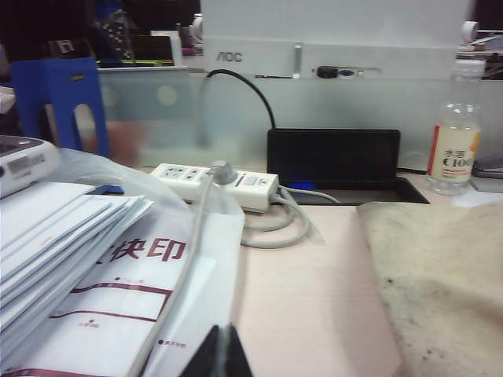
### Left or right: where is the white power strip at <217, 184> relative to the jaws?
Left

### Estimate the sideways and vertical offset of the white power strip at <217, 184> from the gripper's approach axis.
Left 2.2 inches / down 6.6 inches

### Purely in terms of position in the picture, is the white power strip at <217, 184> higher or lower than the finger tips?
Higher

